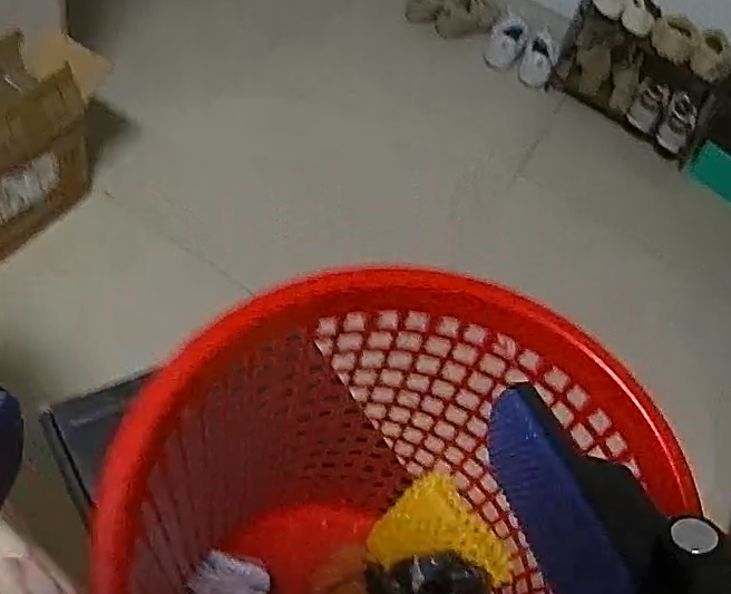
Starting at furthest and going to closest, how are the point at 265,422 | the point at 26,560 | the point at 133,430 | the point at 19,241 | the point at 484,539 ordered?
the point at 19,241, the point at 484,539, the point at 265,422, the point at 133,430, the point at 26,560

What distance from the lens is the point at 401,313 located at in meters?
0.262

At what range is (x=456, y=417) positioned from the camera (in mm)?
306

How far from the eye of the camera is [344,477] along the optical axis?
1.160ft

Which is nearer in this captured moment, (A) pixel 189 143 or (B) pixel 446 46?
(A) pixel 189 143

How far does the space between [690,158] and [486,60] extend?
1.824 feet

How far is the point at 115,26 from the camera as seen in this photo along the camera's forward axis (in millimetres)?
1383

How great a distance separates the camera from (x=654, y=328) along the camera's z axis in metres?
1.196

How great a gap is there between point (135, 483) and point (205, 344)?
0.051m

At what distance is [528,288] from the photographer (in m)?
1.186

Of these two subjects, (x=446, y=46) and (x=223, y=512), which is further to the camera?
(x=446, y=46)

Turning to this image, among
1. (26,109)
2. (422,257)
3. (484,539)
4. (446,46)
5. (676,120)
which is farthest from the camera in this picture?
(446,46)

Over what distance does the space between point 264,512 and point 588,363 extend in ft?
0.625

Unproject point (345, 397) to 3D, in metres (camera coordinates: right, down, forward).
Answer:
(-0.008, 0.043, 0.297)

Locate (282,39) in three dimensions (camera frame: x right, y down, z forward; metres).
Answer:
(-0.178, -0.580, 1.470)

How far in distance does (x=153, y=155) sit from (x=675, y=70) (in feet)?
3.815

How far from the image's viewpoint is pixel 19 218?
950mm

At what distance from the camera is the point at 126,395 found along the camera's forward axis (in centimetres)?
38.1

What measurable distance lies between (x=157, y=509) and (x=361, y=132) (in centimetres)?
119.4

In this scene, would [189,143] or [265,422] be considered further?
[189,143]

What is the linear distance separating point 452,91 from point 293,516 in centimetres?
127.9

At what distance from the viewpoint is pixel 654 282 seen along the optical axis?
1265mm

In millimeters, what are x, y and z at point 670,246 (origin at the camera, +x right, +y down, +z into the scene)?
(642, -88, 1339)
